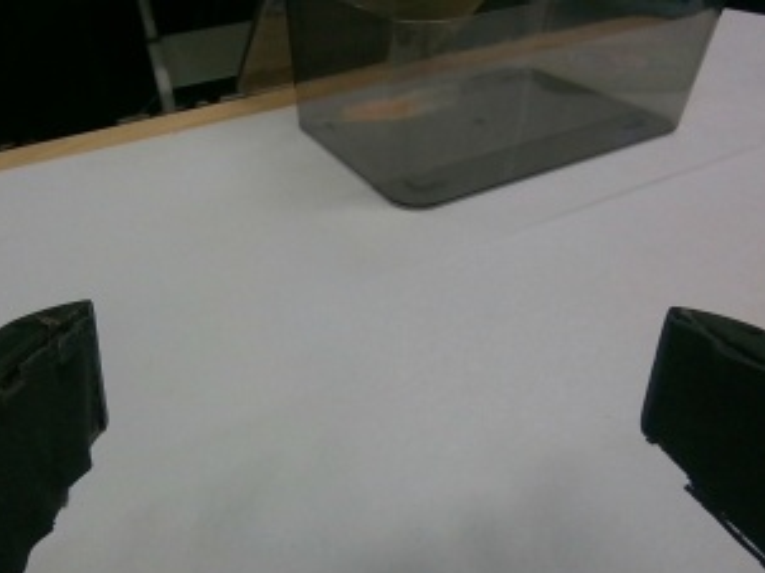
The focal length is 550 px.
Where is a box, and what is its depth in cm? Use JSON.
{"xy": [464, 95], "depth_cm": 27.8}
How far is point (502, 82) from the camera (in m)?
0.284
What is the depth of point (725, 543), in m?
0.160
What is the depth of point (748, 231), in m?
0.278
